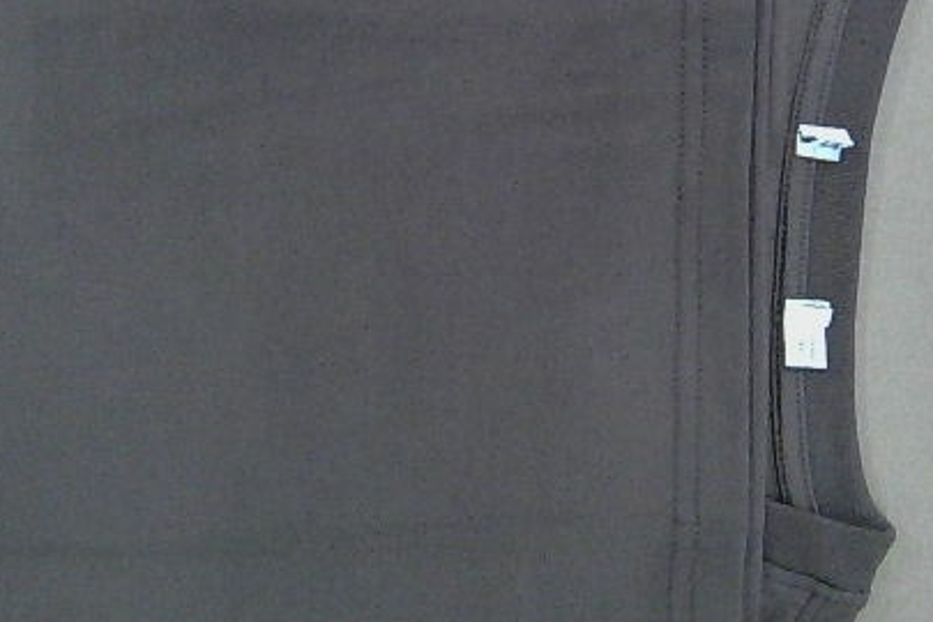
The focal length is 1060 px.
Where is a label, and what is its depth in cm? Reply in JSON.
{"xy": [807, 314], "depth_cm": 29.8}
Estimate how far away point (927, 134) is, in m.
0.299
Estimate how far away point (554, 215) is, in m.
0.308
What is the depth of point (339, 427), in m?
0.315
